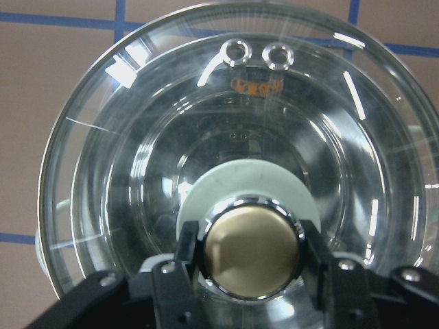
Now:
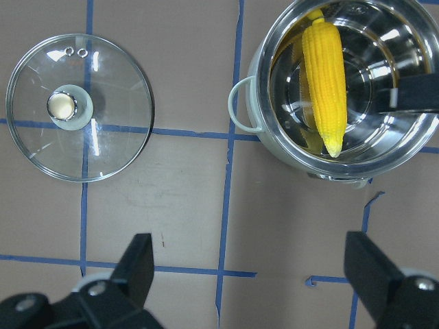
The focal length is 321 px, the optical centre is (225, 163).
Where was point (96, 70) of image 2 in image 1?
out of view
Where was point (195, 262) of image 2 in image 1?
out of view
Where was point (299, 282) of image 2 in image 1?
out of view
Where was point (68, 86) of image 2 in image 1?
out of view
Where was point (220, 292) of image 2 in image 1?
out of view
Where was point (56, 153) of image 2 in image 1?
out of view
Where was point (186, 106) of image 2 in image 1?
[23, 196]
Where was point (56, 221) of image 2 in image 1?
out of view
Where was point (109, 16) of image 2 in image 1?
out of view
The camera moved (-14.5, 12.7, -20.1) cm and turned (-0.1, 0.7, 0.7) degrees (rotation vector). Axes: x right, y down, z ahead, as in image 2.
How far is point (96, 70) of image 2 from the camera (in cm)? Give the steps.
Same point in image 1: out of view, so can't triangulate
Depth by eye ≈ 51.4 cm
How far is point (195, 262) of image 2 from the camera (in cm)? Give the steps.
Same point in image 1: out of view, so can't triangulate
Depth by eye ≈ 54.8 cm
